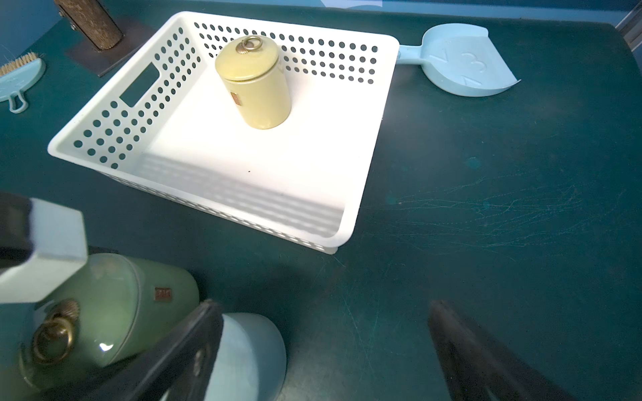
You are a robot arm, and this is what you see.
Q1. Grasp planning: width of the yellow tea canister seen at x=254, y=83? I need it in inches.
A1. About 2.8 in.

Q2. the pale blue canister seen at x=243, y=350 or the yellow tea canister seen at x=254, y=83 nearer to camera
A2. The pale blue canister is nearer the lens.

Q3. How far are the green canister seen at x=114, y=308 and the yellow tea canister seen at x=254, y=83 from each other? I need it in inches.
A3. roughly 9.4 in

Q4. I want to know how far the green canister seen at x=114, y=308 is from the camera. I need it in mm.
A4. Around 161 mm.

